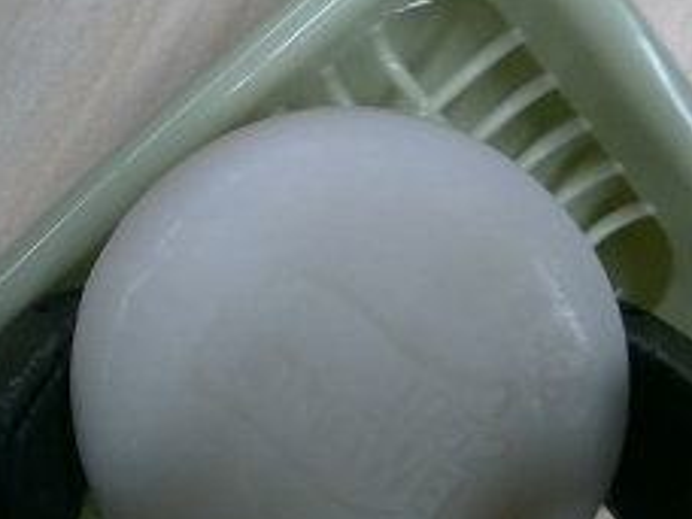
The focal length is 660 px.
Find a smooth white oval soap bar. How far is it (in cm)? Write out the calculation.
Pixel: (353, 350)
Opposite edges: (74, 380), (626, 380)
Apparent size = 626 - 74 = 552 px
Real size: about 6.3 cm
Distance from the camera = focal length * real size / apparent size = 660 * 6.3 / 552 = 7.5 cm
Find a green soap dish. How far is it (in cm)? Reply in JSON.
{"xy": [468, 25], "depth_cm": 11.5}
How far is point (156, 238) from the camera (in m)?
0.072
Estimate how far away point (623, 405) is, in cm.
7.5
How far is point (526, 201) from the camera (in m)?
0.072
